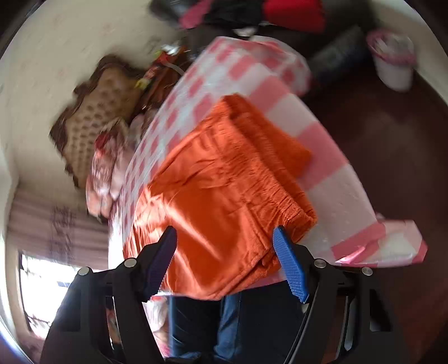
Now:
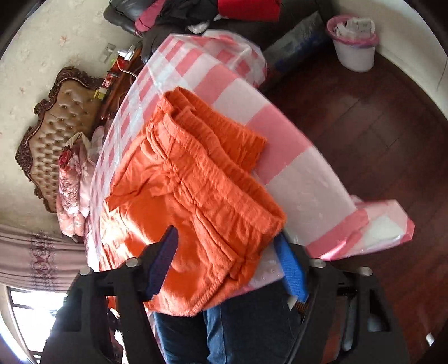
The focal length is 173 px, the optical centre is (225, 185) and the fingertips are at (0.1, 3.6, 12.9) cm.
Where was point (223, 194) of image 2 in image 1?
[270, 193]
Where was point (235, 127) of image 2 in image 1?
[286, 138]
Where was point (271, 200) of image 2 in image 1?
[309, 204]
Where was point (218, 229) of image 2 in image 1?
[260, 222]
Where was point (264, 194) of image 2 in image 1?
[304, 197]
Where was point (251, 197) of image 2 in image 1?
[292, 198]
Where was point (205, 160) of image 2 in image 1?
[258, 163]
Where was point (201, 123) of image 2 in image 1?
[258, 130]
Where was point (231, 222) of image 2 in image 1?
[273, 216]
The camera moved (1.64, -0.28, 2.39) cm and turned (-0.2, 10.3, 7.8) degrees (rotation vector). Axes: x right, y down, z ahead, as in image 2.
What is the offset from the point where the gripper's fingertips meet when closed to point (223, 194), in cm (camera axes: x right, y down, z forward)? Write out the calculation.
In image 1: (270, 193)
Lens distortion: too large to triangulate
Depth ≈ 12.5 cm
Right of the camera = (x − centre x) × depth ÷ focal length = (223 − 225) × 12.5 ÷ 173 = -0.1 cm
Down from the camera = (y − centre y) × depth ÷ focal length = (194 − 185) × 12.5 ÷ 173 = 0.7 cm
From the fingertips = (right, down, depth) − fingertips = (-0.1, 0.7, 12.5) − (0.1, 3.6, 12.9) = (-0.2, -2.9, -0.4) cm
Would closing now pinch that exact spot? no
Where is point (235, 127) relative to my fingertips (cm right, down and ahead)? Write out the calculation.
In image 1: (286, 138)
Lens distortion: too large to triangulate
Depth ≈ 13.6 cm
Right of the camera ≈ 0.8 cm
Down from the camera ≈ -4.8 cm
From the fingertips = (right, down, depth) − fingertips = (0.8, -4.8, 13.6) − (0.1, 3.6, 12.9) = (0.7, -8.4, 0.7) cm
Would closing now pinch that exact spot? no
